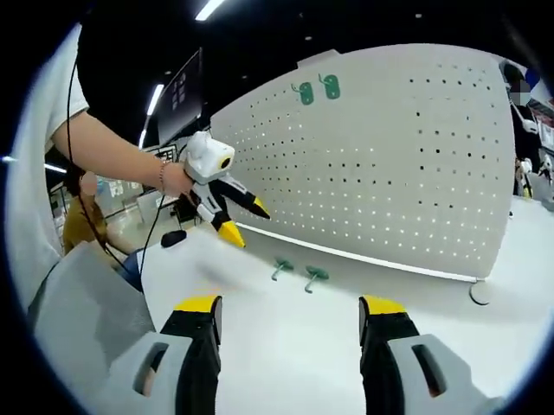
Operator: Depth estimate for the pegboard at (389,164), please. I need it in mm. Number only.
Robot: 235
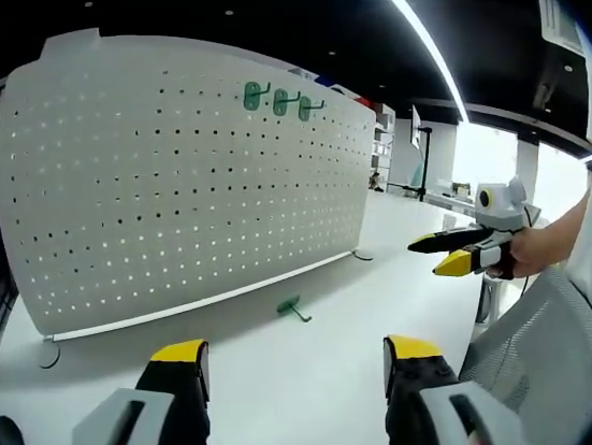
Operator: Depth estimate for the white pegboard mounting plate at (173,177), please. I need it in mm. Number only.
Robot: 250
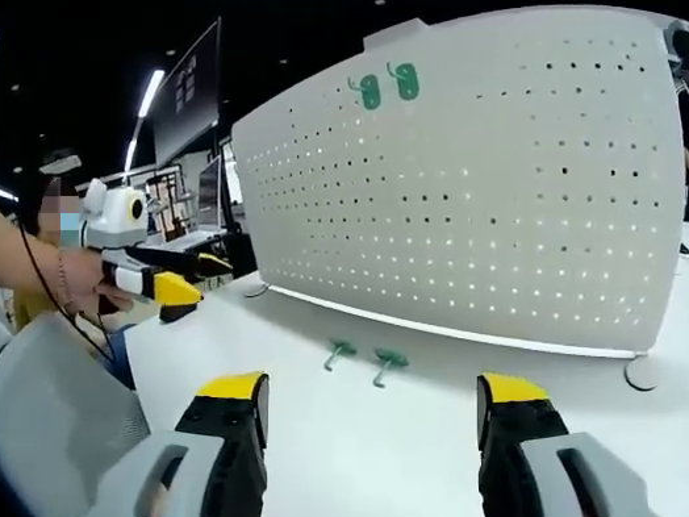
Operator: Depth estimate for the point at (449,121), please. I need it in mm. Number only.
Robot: 249
